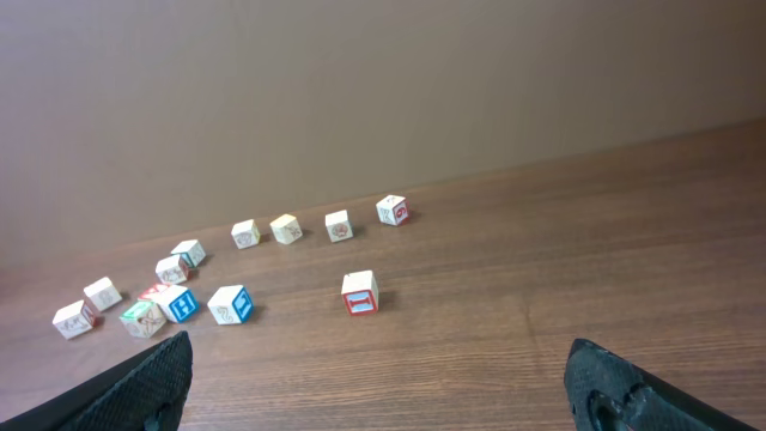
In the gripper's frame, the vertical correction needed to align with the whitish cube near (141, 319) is 21.4 cm down.
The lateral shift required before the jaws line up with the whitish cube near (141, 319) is 26.7 cm left.
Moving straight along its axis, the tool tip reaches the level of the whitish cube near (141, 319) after 26.9 cm.
